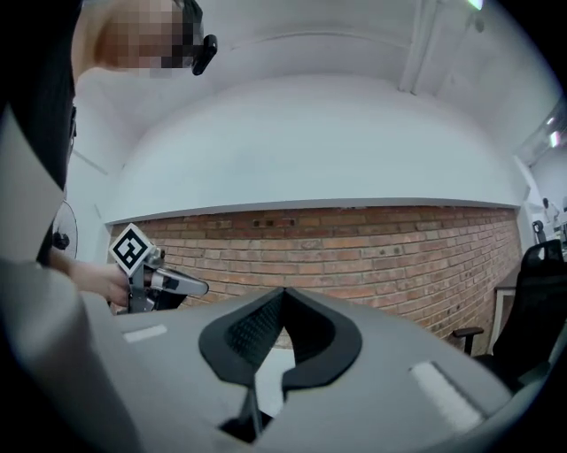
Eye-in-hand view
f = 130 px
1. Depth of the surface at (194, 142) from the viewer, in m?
That's 0.827m.
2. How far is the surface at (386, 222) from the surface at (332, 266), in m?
Approximately 0.376m.
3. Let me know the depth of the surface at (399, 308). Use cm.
Approximately 47.3cm.
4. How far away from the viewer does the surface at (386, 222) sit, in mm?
Close to 610mm.
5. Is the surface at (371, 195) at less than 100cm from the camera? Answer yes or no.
Yes
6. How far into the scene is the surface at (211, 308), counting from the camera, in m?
Approximately 0.066m.
